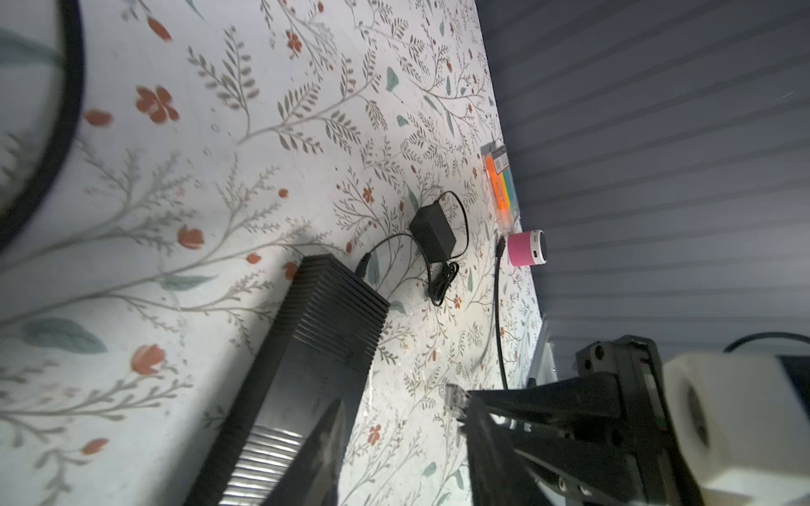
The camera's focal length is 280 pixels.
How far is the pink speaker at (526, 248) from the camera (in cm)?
50.1
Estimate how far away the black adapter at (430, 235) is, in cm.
29.5
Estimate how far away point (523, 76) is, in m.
0.590
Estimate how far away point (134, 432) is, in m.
0.117
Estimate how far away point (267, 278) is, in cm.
16.9
